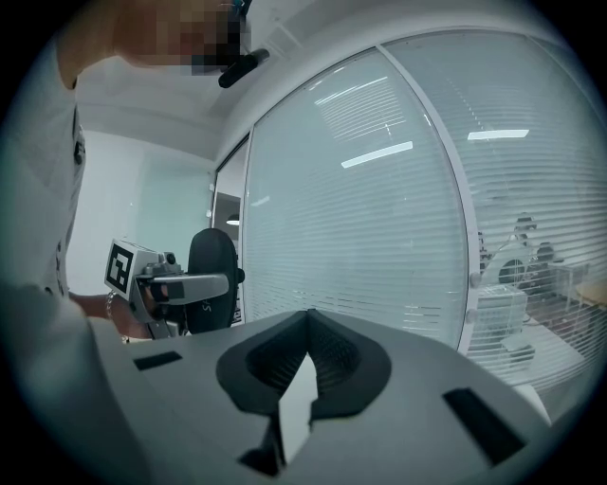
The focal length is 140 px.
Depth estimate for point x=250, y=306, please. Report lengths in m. About 0.885m from the camera.
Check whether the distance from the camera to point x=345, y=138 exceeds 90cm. No
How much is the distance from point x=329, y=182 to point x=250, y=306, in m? Roughly 0.892m in a straight line.
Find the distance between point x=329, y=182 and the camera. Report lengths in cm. I'd say 56.9cm.
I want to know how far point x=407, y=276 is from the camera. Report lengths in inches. 14.8in or so.
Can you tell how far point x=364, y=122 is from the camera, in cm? Approximately 47.1cm.
